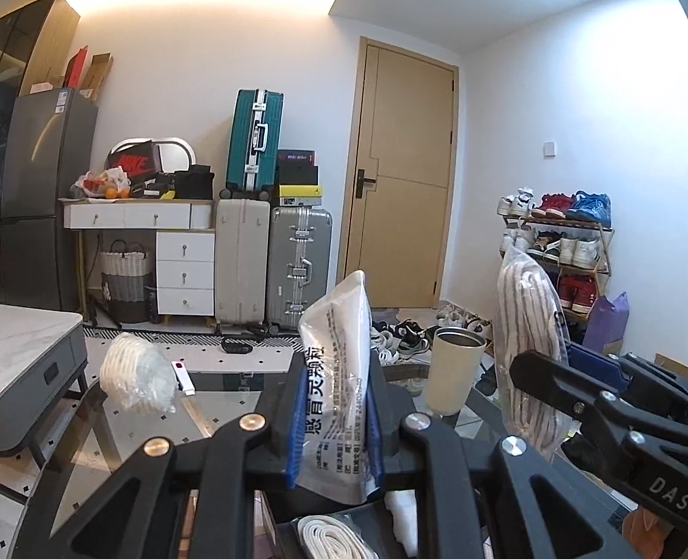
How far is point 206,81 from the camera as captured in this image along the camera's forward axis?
1715 mm

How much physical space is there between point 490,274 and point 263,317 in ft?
5.175

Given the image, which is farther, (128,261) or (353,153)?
(353,153)

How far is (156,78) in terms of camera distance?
1587mm

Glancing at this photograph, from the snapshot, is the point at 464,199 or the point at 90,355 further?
the point at 464,199

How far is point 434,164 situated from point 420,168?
140 millimetres

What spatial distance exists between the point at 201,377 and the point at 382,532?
383mm

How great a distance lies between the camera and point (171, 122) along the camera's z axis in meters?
1.716

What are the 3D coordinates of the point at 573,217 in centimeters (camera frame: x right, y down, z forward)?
(109.5, -29.3, 120.3)

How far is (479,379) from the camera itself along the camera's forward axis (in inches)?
52.70

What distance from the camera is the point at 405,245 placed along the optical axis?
8.023 ft

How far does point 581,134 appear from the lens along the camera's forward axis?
4.208 ft

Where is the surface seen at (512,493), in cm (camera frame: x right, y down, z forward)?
(3.8, 4.8, 5.2)

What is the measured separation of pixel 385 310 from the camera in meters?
2.448

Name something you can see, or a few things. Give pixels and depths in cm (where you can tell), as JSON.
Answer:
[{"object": "grey side table", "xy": [1, 369]}, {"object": "black open box", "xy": [316, 509], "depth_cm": 23.5}, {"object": "glass table", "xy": [213, 416]}, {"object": "shoe rack", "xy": [559, 256], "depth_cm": 127.2}, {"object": "cream cup", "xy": [453, 369], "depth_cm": 43.1}]

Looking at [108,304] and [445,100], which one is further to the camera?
[445,100]

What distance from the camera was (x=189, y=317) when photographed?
169.8cm

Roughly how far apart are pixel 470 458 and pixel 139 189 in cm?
192.1
